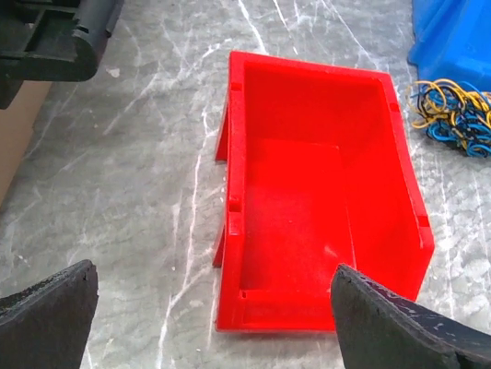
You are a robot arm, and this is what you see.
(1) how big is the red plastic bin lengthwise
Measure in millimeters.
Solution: 181 mm.
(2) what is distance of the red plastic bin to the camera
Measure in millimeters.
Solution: 320 mm.
